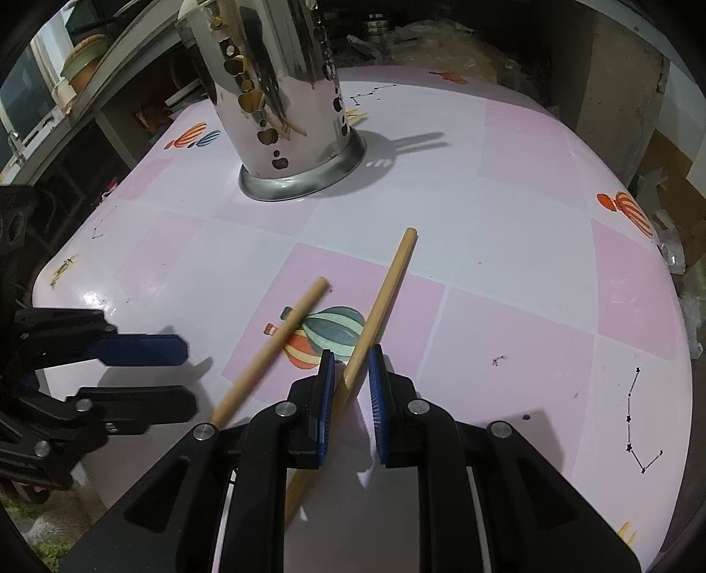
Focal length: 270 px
For this photo, is the surface at (431, 333) or the surface at (235, 182) closer to the camera? the surface at (431, 333)
How much distance separates the camera from the surface at (358, 295), in mm? about 148 mm
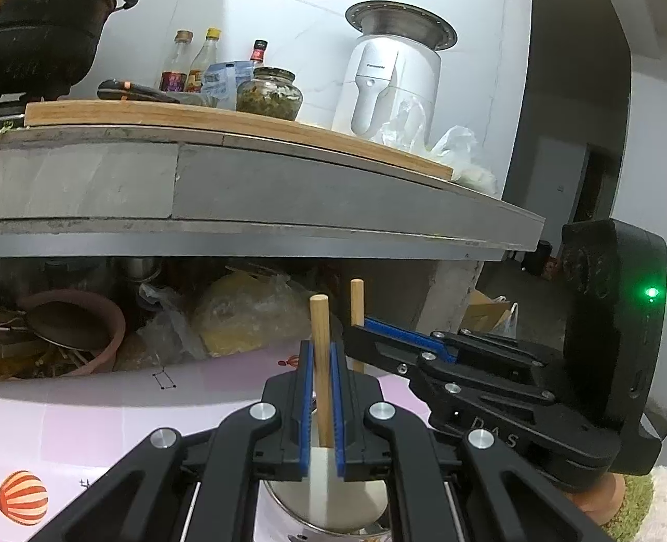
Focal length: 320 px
For this photo, is the surface at (53, 201) or the surface at (535, 154) closer to the camera? the surface at (53, 201)
How much distance separates the camera from the surface at (562, 309), in mm? about 2659 mm
